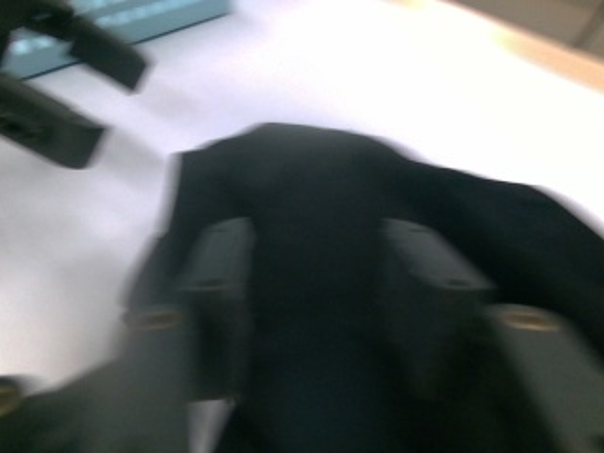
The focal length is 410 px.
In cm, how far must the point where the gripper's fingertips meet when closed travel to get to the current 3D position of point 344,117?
18.1

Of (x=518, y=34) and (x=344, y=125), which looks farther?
(x=518, y=34)

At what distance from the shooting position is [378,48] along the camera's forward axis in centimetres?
33.7

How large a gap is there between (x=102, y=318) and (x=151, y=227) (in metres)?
0.052

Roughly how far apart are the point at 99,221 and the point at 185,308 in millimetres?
159

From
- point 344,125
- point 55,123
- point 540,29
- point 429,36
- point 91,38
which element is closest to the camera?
point 55,123

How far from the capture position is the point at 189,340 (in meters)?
0.064

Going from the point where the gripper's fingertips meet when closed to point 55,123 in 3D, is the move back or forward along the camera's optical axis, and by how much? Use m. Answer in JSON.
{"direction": "forward", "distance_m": 0.038}

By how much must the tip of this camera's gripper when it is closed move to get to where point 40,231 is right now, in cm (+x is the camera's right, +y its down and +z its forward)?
(-13.4, -0.4, 8.6)

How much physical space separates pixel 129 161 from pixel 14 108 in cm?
8.9

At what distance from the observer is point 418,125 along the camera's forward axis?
274 mm

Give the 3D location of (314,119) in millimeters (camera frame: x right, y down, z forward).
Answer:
(8, -70, 270)

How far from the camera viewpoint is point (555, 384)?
0.187 ft

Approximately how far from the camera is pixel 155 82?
0.942 ft

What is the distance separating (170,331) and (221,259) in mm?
21

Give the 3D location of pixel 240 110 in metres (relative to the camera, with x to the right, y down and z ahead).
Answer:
(-0.041, -0.078, 0.272)

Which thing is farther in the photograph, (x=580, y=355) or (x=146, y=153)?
(x=146, y=153)

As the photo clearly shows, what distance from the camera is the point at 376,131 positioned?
26.7 cm

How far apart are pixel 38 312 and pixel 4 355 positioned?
0.021 m

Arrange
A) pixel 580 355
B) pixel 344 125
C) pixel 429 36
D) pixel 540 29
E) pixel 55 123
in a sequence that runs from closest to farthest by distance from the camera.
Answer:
pixel 580 355, pixel 55 123, pixel 344 125, pixel 429 36, pixel 540 29

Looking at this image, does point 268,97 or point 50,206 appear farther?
point 268,97

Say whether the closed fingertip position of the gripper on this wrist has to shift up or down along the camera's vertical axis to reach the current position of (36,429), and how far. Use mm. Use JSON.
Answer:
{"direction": "down", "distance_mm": 20}

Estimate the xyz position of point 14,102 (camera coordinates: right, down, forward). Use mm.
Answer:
(-106, -46, 144)

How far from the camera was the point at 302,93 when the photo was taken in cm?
28.9

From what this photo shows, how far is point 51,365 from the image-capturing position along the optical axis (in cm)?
15.9

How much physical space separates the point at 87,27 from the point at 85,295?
13.5cm

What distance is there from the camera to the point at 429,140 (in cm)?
26.4
